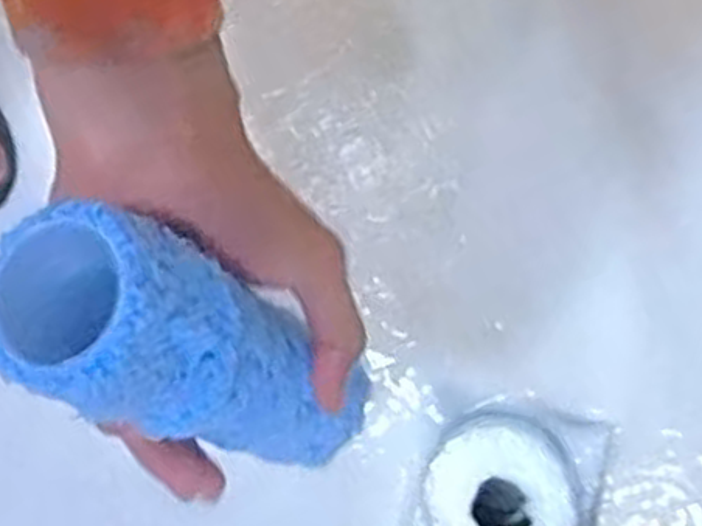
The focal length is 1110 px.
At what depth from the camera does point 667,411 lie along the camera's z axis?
71.5cm

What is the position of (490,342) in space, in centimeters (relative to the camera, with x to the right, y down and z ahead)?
(8.9, 5.1, 72.8)

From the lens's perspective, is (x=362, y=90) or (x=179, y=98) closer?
(x=179, y=98)

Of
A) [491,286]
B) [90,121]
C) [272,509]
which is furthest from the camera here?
[491,286]

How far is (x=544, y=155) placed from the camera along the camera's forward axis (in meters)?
0.779

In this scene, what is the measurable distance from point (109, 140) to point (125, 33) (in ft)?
0.108

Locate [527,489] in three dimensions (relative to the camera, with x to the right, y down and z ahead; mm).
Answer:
(110, 143, 710)

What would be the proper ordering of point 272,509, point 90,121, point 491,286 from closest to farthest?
point 90,121 < point 272,509 < point 491,286

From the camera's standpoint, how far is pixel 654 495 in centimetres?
69.8

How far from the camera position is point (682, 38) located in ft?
2.660

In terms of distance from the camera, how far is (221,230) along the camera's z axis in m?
0.354

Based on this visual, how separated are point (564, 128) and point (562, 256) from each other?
0.095 metres

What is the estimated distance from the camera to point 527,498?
70.9cm

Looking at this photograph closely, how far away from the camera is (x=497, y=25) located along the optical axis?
816 millimetres

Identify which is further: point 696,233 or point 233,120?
point 696,233

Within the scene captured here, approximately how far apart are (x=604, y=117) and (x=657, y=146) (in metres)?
0.041

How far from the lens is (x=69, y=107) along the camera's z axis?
1.084 ft

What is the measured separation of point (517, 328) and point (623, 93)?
18.7cm

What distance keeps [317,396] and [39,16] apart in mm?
171

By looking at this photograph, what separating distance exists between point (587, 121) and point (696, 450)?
23.3cm

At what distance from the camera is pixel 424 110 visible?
791mm

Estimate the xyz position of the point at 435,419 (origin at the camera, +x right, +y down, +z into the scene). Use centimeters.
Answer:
(5.3, 9.9, 70.4)

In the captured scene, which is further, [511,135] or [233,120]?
[511,135]
